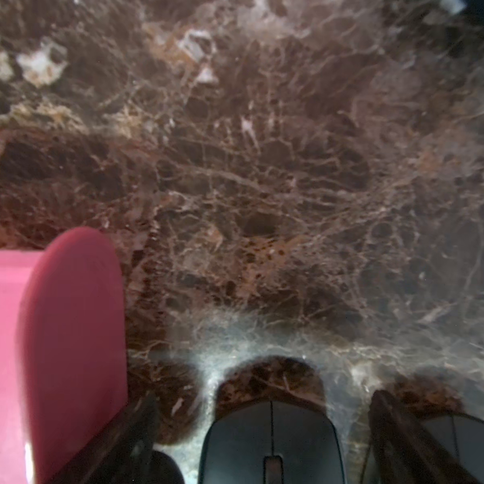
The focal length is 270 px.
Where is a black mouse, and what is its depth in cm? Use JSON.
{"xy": [273, 442], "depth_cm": 9.9}
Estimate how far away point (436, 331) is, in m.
0.113
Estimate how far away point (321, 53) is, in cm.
9.5
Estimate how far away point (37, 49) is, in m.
0.093
